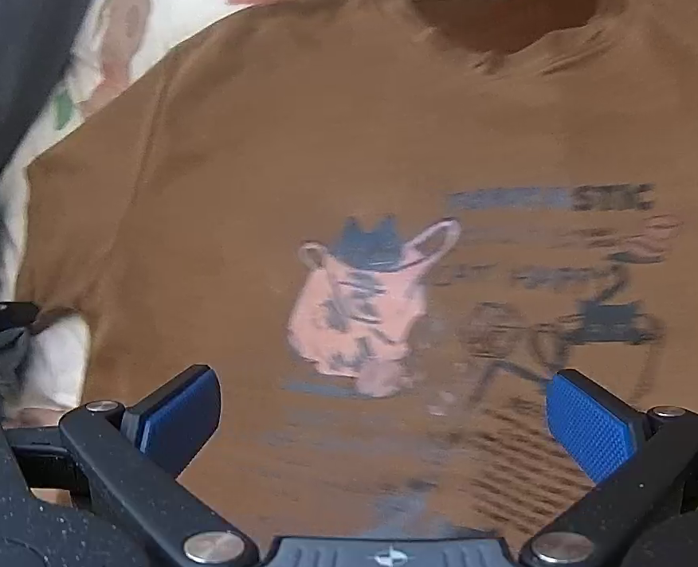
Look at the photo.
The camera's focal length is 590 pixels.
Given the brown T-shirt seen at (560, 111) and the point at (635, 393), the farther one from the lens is the brown T-shirt seen at (560, 111).
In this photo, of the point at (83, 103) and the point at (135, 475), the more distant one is the point at (83, 103).
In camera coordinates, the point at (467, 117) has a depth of 0.359m.
